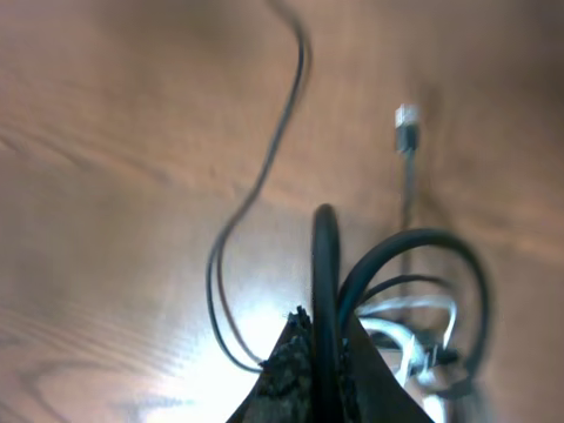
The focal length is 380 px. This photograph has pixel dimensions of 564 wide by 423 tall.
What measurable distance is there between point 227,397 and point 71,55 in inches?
14.56

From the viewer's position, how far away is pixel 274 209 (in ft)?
1.146

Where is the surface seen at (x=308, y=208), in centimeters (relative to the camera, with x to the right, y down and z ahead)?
(2.4, -0.3, 34.3)

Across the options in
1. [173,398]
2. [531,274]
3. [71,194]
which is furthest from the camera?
[71,194]

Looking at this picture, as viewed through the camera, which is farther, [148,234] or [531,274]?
[148,234]

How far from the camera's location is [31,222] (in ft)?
1.325

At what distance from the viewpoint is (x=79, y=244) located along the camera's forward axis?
39.1cm

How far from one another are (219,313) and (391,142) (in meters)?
0.220

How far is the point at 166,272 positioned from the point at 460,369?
275 millimetres

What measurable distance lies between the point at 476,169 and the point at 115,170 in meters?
0.336

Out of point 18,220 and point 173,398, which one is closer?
point 173,398

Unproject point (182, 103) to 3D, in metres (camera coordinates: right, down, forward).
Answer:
(-0.094, -0.103, 0.373)

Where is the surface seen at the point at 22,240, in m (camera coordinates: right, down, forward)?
(-0.261, 0.029, 0.405)

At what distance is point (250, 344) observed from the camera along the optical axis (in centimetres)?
35.0

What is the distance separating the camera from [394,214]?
32.6 cm

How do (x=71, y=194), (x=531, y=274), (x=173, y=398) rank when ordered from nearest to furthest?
(x=531, y=274) → (x=173, y=398) → (x=71, y=194)

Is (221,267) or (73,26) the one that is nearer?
(221,267)

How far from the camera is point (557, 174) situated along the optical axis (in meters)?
0.299

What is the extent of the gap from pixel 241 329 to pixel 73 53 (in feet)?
1.061

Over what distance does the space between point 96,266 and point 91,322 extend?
0.180ft

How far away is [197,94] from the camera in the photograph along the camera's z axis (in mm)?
370

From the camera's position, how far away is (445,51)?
0.322 m

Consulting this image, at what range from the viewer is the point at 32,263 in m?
0.402
